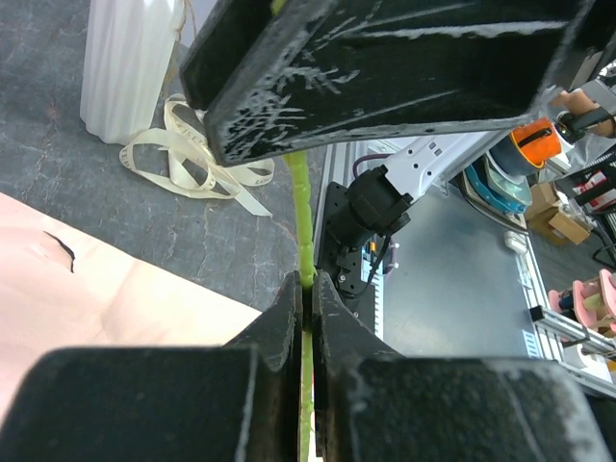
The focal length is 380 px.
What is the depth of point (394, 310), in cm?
57.3
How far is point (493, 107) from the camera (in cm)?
9.3
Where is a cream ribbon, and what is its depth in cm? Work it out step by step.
Pixel: (185, 143)
Edges: (151, 129), (271, 215)
Size in pixels = √((271 - 151)² + (215 - 129)²) = 148 px
True size ≈ 19.4 cm
Distance = focal length × true size / size in pixels = 380 × 19.4 / 148 = 49.8 cm
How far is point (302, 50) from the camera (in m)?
0.07
